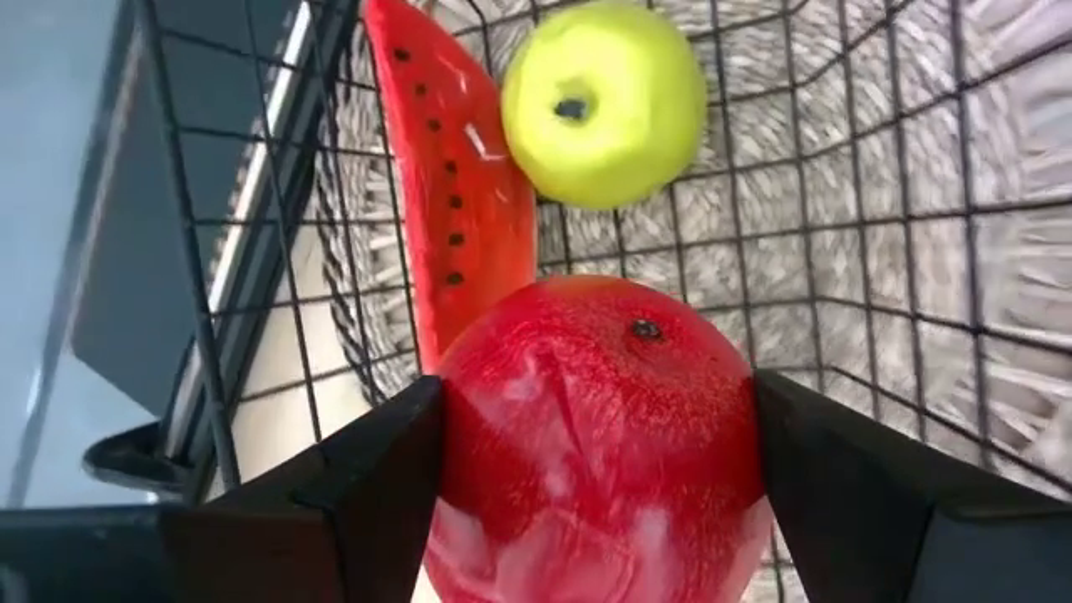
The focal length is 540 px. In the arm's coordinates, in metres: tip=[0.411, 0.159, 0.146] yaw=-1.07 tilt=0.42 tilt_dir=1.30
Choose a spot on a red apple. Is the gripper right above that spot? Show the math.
Red apple: at (590, 439)
Where the gripper would land: (591, 400)
Gap right in the image ≈ 0.004 m
Gap up in the image ≈ -0.002 m
Image right, in the arm's axes = (cos(yaw), sin(yaw)) = (cos(-1.07), sin(-1.07)) = (0.480, -0.877)
Image up, in the arm's axes = (-sin(yaw), cos(yaw)) = (0.877, 0.480)
Move = gap right × image right + gap up × image up = 0.004 × (0.480, -0.877) + (-0.002) × (0.877, 0.480) = (0.000, -0.004) m
Goal = tip + move = (0.411, 0.159) + (0.000, -0.004) = (0.411, 0.155) m
Distance to move = √(0.000² + (-0.004)²) = 0.004 m
Lined up (within 0.02 m)? 0.004 < 0.02, so yes
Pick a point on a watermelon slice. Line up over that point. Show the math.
Watermelon slice: at (448, 185)
Where the gripper would land: (591, 400)
Gap right in the image ≈ -0.074 m
Gap up in the image ≈ 0.060 m
Image right, in the arm's axes = (cos(yaw), sin(yaw)) = (cos(-1.07), sin(-1.07)) = (0.480, -0.877)
Image up, in the arm's axes = (-sin(yaw), cos(yaw)) = (0.877, 0.480)
Move = gap right × image right + gap up × image up = -0.074 × (0.480, -0.877) + 0.060 × (0.877, 0.480) = (0.017, 0.094) m
Goal = tip + move = (0.411, 0.159) + (0.017, 0.094) = (0.428, 0.253) m
Distance to move = √(0.017² + 0.094²) = 0.096 m
Lined up to begin with (within 0.02 m)? 0.096 ≥ 0.02, so no
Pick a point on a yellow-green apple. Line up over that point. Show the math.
Yellow-green apple: at (605, 103)
Where the gripper would land: (591, 400)
Gap right in the image ≈ -0.011 m (measured in the arm's xy plane; from this camera angle, the point appears right of the landing spot)
Gap up in the image ≈ 0.081 m
Image right, in the arm's axes = (cos(yaw), sin(yaw)) = (cos(-1.07), sin(-1.07)) = (0.480, -0.877)
Image up, in the arm's axes = (-sin(yaw), cos(yaw)) = (0.877, 0.480)
Move = gap right × image right + gap up × image up = -0.011 × (0.480, -0.877) + 0.081 × (0.877, 0.480) = (0.066, 0.049) m
Goal = tip + move = (0.411, 0.159) + (0.066, 0.049) = (0.477, 0.208) m
Distance to move = √(0.066² + 0.049²) = 0.082 m
Lined up to begin with (within 0.02 m)? 0.082 ≥ 0.02, so no
